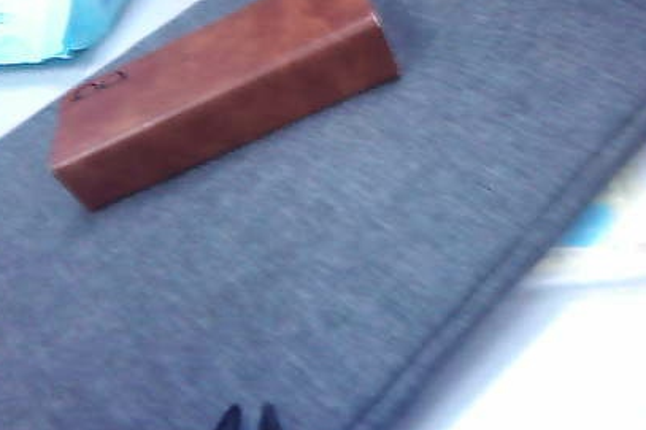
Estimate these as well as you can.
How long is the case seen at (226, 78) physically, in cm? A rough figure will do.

16

